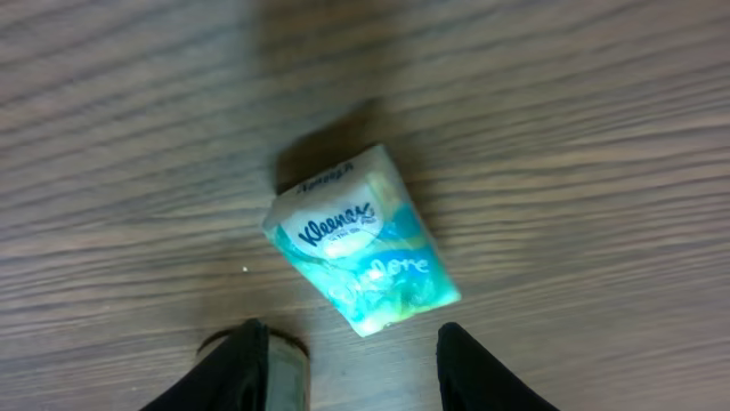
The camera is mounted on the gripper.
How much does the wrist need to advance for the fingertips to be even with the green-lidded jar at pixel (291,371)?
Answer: 6.7 cm.
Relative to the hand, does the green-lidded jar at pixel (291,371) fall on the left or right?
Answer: Left.
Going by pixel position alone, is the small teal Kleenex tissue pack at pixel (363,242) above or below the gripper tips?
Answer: Above.
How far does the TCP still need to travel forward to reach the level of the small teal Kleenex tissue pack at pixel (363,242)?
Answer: 4.6 cm.
